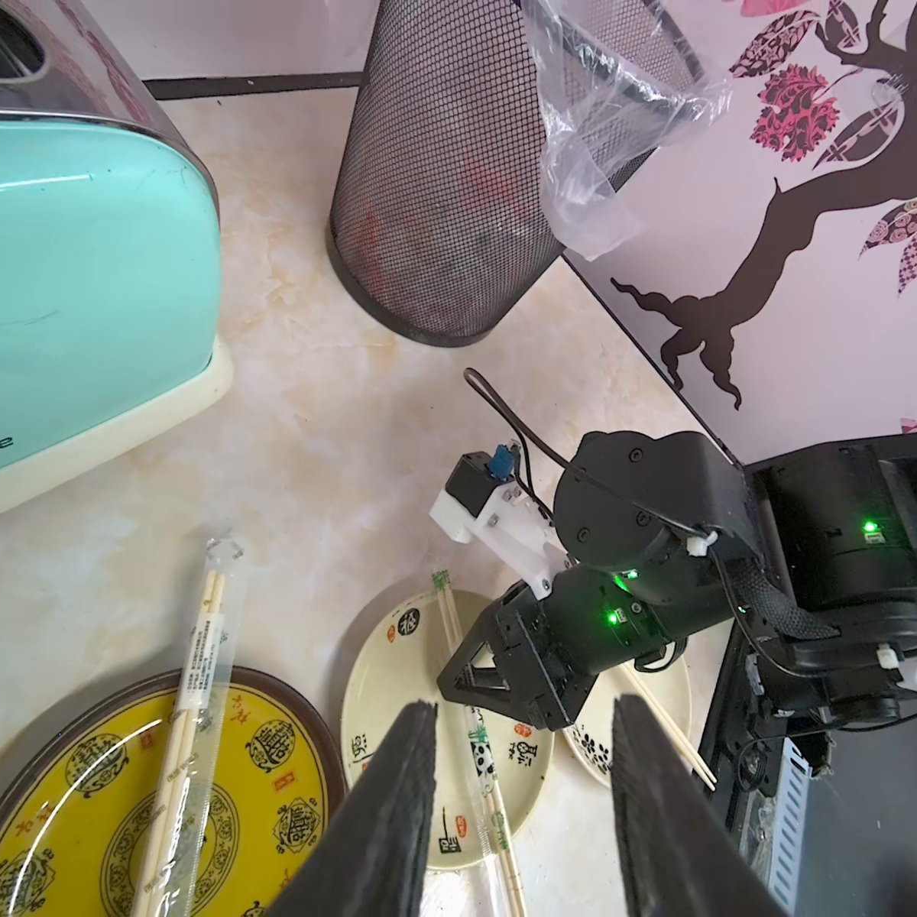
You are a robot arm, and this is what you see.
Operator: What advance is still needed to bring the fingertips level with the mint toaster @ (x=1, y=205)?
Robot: 12 centimetres.
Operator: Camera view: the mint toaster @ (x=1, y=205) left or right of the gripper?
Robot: For the mint toaster @ (x=1, y=205), it's left.
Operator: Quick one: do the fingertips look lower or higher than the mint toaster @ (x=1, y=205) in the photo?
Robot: In the photo, the fingertips appear lower than the mint toaster @ (x=1, y=205).
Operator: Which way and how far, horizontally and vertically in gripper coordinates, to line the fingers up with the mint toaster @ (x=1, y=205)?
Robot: It's 17 centimetres to the left and 8 centimetres up.
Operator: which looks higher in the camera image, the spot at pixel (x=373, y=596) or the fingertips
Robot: In the camera image, the spot at pixel (x=373, y=596) appears higher than the fingertips.
